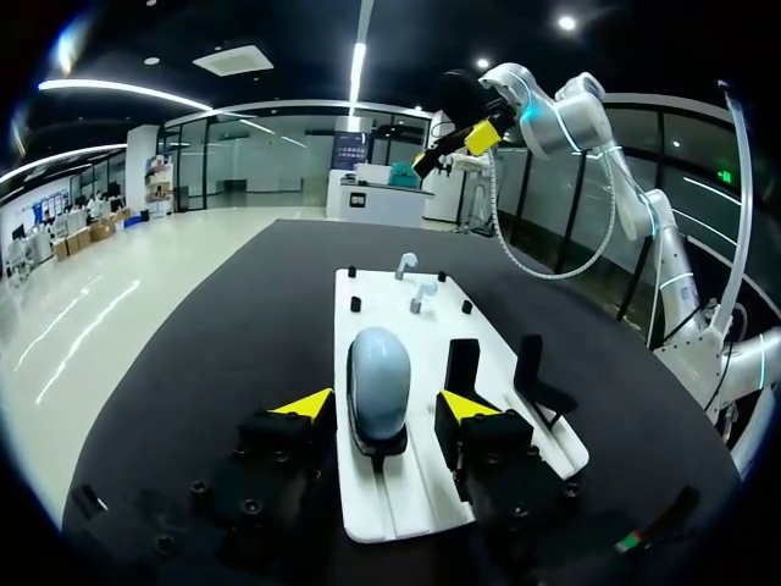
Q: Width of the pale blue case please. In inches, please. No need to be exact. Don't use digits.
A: One inch
